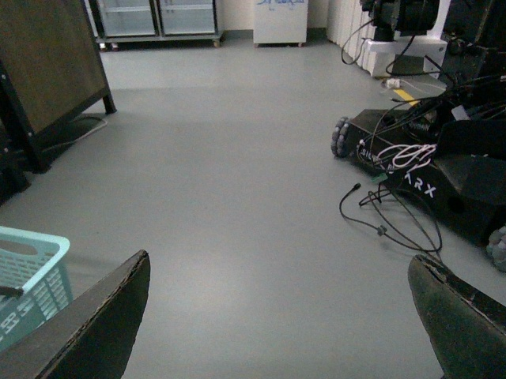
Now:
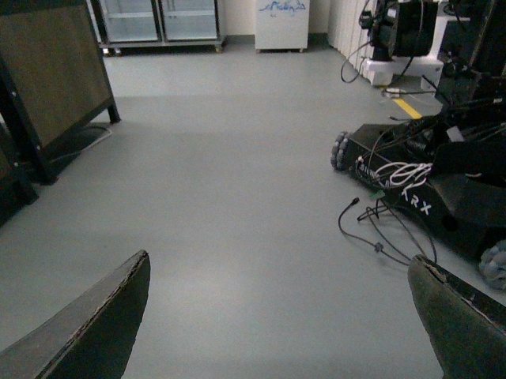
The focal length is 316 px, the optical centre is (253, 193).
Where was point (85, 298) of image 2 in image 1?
on the gripper
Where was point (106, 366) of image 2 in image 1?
on the gripper
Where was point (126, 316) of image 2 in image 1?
on the gripper
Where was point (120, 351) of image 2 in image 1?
on the gripper
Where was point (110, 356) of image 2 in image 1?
on the gripper
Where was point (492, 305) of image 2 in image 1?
on the gripper
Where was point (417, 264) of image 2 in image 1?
on the gripper
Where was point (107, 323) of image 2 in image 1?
on the gripper
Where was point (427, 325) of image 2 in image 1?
on the gripper
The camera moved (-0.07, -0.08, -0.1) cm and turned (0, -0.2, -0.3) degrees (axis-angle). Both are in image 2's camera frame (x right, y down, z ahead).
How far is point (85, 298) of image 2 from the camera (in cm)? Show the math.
Match in image 1: it moves with the camera, so can't triangulate
Depth by eye ≈ 7.5 cm
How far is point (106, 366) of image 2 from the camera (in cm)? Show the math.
Match in image 1: it moves with the camera, so can't triangulate
Depth by eye ≈ 7.6 cm
